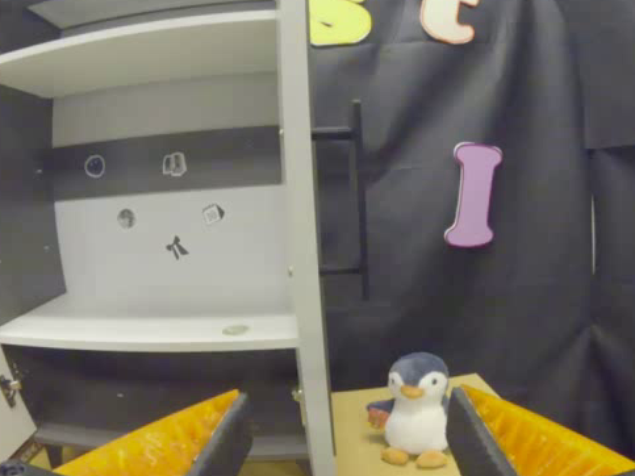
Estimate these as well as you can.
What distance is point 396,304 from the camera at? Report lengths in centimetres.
102.7 cm
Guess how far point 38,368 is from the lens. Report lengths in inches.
23.5 in
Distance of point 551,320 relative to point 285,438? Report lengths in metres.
0.800 m
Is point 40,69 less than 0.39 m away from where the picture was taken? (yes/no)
no
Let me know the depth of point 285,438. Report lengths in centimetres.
62.2 cm
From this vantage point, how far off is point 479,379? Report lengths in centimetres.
98.9 cm
